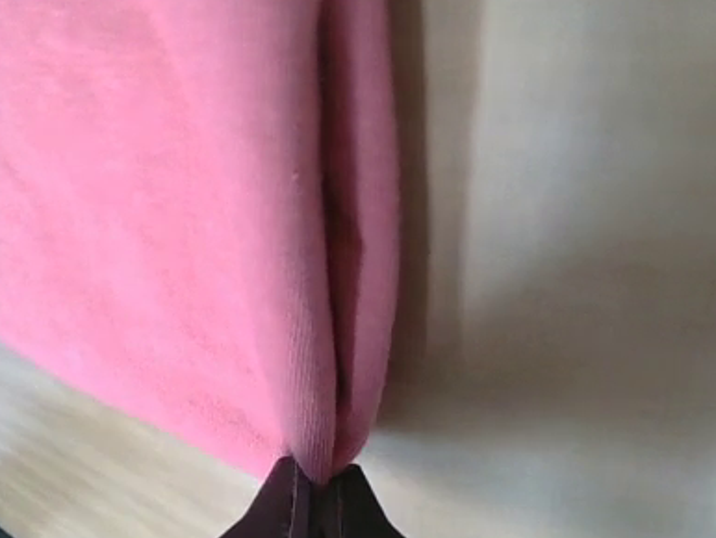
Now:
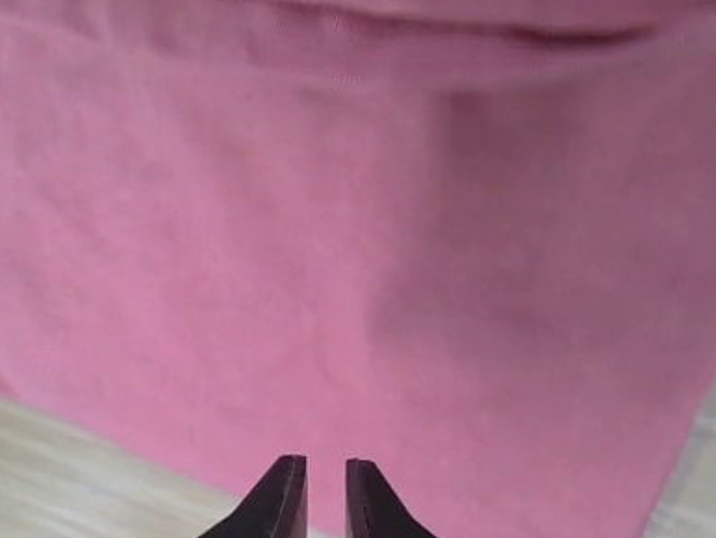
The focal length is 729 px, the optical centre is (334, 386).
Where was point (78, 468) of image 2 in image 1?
[52, 474]
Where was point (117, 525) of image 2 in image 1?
[92, 527]
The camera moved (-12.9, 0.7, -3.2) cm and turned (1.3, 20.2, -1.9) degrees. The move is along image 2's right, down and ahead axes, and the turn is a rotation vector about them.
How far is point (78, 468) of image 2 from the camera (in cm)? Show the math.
In image 1: (52, 474)
Lens distortion: small
With the camera's turn undone = (52, 474) rotated by (-1.3, -20.2, 1.9) degrees = (-313, 498)
Shift in x = -313 − 78 = -391 px
Pixels from centre = -313 − 334 = -647 px
Depth = (focal length × move right − pixels from centre × move ahead) ÷ shift = (729 × (-12.9) − (-647) × (-3.2)) ÷ (-391) = (-9404.1 − 2070.4) ÷ (-391) = -11474.5 ÷ (-391) = 29.3 cm
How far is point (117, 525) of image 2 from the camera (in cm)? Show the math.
In image 1: (92, 527)
Lens distortion: small
With the camera's turn undone = (92, 527) rotated by (-1.3, -20.2, 1.9) degrees = (-256, 562)
Shift in x = -256 − 117 = -373 px
Pixels from centre = -256 − 334 = -590 px
Depth = (focal length × move right − pixels from centre × move ahead) ÷ shift = (729 × (-12.9) − (-590) × (-3.2)) ÷ (-373) = (-9404.1 − 1888) ÷ (-373) = -11292.1 ÷ (-373) = 30.3 cm
